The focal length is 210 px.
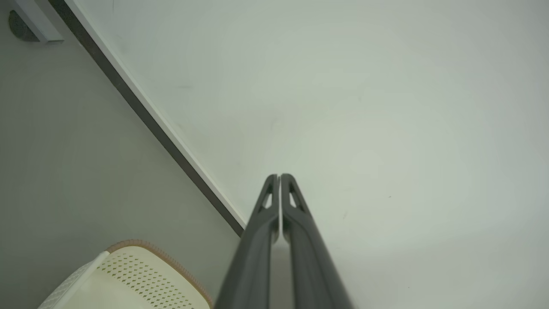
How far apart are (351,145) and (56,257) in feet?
2.37

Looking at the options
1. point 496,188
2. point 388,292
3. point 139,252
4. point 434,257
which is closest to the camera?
point 139,252

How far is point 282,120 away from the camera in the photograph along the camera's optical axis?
61.2 centimetres

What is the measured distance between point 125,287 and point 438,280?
1.14m

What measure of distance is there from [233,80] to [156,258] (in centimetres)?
46.2

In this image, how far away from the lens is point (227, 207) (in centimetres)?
79.3

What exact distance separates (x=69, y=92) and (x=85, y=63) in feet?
0.38

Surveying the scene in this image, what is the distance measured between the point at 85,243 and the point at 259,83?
0.54 m

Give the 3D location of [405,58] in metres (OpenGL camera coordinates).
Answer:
(0.321, 0.255, -0.498)

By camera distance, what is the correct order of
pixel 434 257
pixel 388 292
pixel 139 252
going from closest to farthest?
pixel 139 252 → pixel 434 257 → pixel 388 292

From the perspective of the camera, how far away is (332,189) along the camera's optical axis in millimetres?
710

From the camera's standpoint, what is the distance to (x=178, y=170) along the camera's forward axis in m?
0.72

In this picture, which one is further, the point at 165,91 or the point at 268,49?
the point at 165,91

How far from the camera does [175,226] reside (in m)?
0.62

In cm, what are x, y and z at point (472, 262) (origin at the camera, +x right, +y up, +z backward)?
(79.8, -40.2, -79.6)

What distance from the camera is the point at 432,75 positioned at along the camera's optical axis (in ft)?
1.67

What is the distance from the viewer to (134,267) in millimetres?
405

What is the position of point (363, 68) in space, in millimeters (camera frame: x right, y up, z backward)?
(224, 239, -522)

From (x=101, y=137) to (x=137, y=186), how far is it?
0.504ft

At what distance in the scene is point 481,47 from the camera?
46.4 centimetres

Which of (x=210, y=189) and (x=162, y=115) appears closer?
(x=162, y=115)

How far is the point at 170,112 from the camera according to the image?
0.64 m

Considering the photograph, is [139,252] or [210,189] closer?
[139,252]
